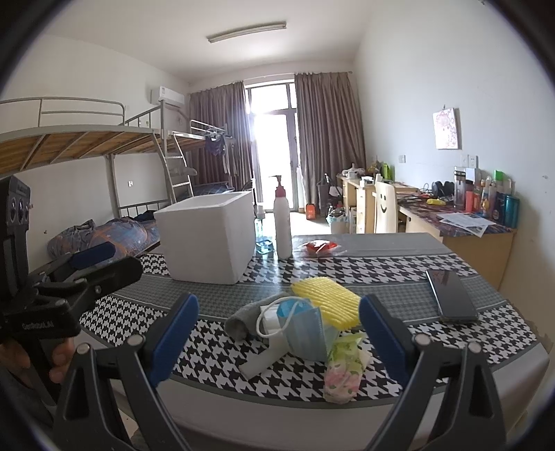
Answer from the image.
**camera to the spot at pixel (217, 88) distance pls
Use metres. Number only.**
3.228

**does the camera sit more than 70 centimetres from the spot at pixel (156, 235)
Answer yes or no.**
yes

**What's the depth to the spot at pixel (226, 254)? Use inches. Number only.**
15.4

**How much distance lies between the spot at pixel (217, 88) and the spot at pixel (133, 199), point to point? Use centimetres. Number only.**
260.3

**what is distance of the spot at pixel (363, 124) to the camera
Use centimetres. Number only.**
309.1

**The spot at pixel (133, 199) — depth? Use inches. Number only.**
93.5

